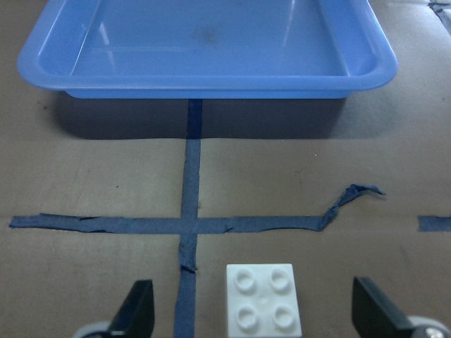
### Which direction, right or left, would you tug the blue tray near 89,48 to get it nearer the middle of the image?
right

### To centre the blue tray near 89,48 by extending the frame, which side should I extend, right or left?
left

